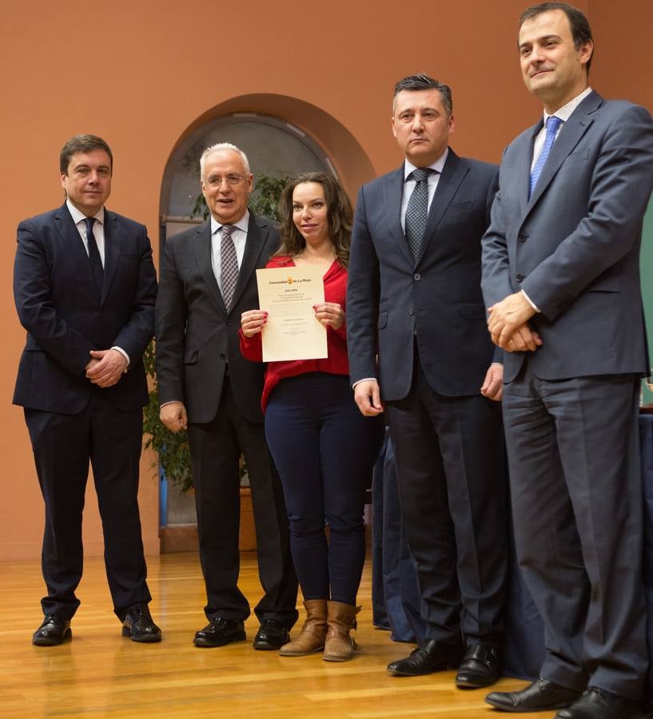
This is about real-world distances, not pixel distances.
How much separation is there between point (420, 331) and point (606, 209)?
2.20 feet

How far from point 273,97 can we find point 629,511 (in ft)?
15.7

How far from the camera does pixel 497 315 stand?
7.86 ft

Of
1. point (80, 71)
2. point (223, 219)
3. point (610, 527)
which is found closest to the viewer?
point (610, 527)

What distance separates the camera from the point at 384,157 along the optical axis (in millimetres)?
6641

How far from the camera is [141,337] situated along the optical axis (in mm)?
3457

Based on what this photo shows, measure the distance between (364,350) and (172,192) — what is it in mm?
4008

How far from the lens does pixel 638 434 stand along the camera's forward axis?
2303 mm

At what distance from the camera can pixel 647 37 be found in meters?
6.32

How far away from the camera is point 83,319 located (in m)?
3.44

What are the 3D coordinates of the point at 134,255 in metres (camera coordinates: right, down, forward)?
(-0.68, -0.37, 3.58)

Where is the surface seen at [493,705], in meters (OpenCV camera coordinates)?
(0.39, 0.81, 2.38)

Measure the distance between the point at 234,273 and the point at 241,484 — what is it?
3402mm

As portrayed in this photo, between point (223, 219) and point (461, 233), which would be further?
point (223, 219)

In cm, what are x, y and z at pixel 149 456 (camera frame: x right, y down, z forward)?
(-106, 59, 611)

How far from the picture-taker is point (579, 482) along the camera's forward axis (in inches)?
89.7

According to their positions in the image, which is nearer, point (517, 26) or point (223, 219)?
point (223, 219)

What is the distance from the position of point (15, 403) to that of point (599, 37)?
5.07 m

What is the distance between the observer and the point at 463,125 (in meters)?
6.83

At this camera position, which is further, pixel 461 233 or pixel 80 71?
pixel 80 71

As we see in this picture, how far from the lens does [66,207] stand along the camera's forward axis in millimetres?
3549

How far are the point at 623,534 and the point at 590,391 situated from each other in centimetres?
32

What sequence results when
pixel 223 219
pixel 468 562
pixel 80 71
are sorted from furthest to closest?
pixel 80 71
pixel 223 219
pixel 468 562
